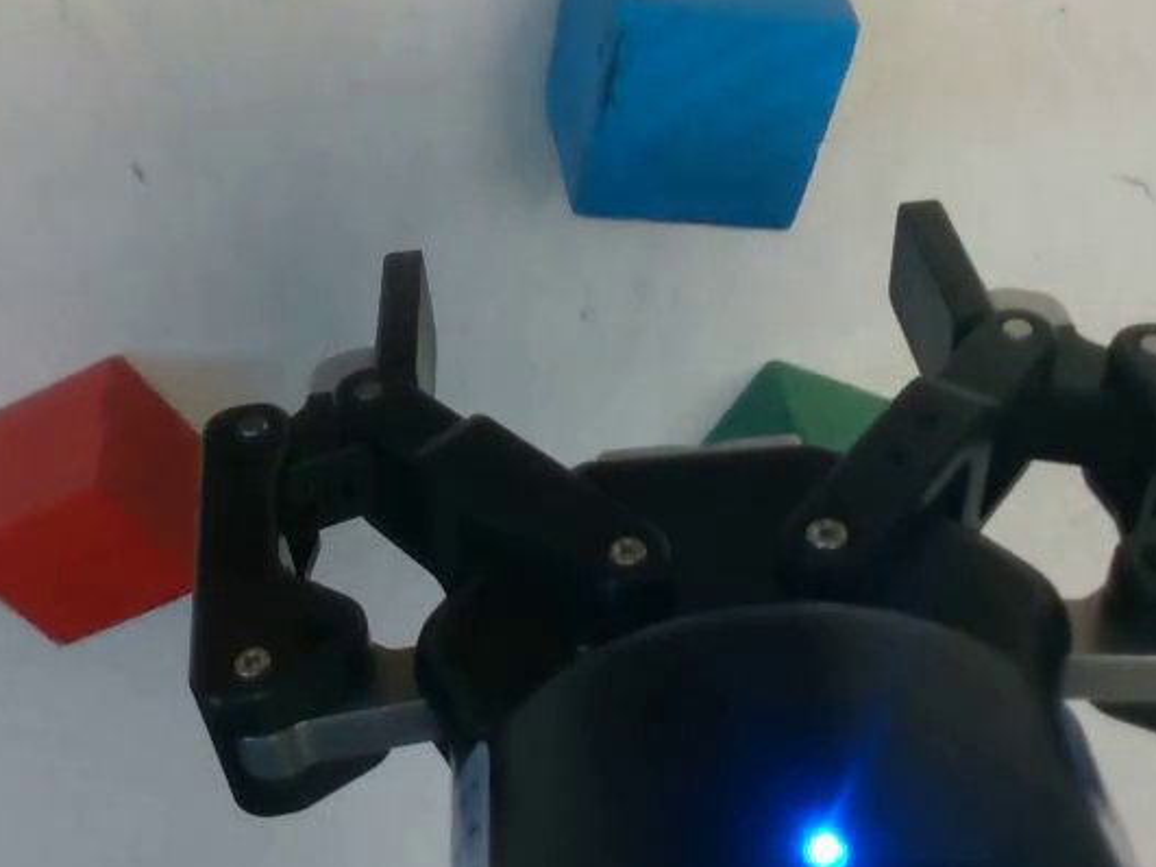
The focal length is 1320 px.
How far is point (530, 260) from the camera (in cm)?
34.9
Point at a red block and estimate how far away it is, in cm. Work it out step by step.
Pixel: (77, 497)
Edge pixels: (26, 399), (129, 618)
Apparent size = √((129 − 26)² + (618 − 399)²) = 242 px
Actual size ≈ 6.6 cm
Distance from the camera = focal length × actual size ÷ apparent size = 1320 × 6.6 ÷ 242 = 36.0 cm
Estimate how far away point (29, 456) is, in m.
0.347
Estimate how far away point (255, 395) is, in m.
0.376
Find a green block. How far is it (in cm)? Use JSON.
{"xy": [802, 410], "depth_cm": 36.6}
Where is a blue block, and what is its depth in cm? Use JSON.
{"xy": [702, 62], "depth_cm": 25.5}
